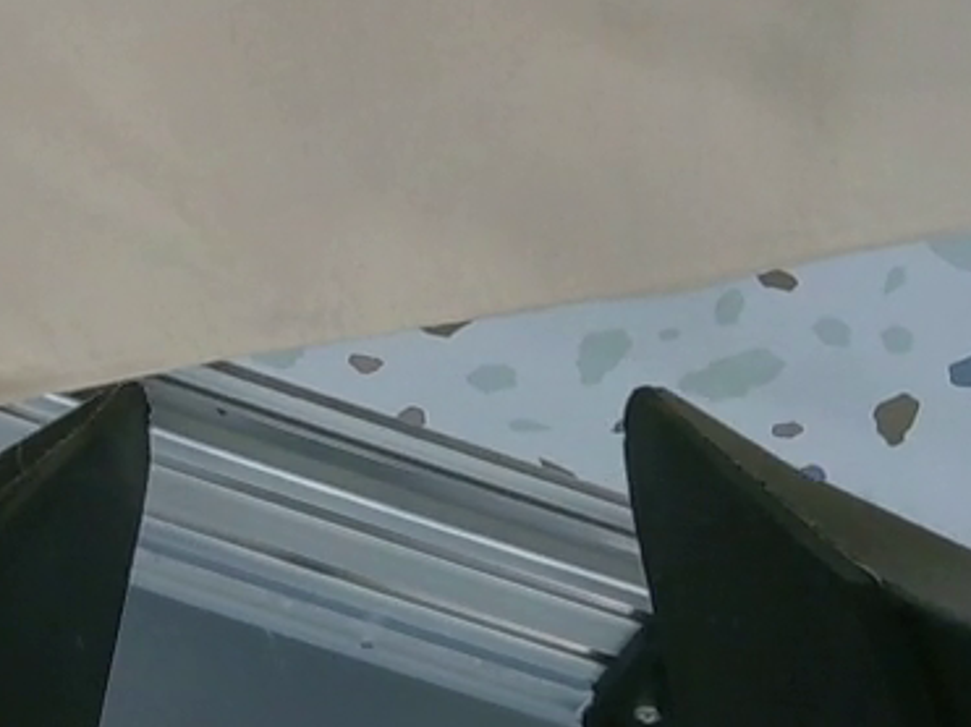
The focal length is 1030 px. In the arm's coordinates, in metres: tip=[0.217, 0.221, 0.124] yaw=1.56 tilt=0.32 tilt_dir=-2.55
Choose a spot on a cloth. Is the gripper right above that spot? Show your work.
Cloth: pixel (45, 16)
Going straight down, the gripper lands at: (480, 93)
Offset right in the picture ≈ -0.106 m
Offset up in the picture ≈ 0.012 m
Picture right, in the arm's axes = (cos(yaw), sin(yaw)) = (cos(1.56), sin(1.56)) = (0.011, 1.000)
Picture up, in the arm's axes = (-sin(yaw), cos(yaw)) = (-1.000, 0.011)
Move = offset right × picture right + offset up × picture up = -0.106 × (0.011, 1.000) + 0.012 × (-1.000, 0.011) = (-0.013, -0.106) m
Target = tip + move = (0.217, 0.221) + (-0.013, -0.106) = (0.204, 0.115) m
Length of the move = √((-0.013)² + (-0.106)²) = 0.107 m
Lined up (within 0.02 m)? 0.107 ≥ 0.02, so no
